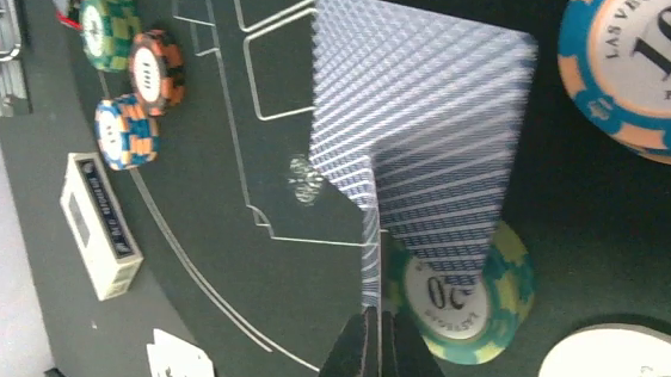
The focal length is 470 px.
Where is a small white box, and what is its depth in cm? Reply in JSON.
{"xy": [99, 221], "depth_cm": 31.3}
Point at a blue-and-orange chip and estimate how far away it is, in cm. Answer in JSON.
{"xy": [664, 36], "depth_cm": 8.4}
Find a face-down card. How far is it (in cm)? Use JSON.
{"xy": [425, 125], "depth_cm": 11.8}
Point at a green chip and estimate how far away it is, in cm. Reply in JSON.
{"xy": [461, 298], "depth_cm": 12.0}
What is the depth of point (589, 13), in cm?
9.1
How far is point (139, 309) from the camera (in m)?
0.345
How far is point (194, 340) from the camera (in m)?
0.284
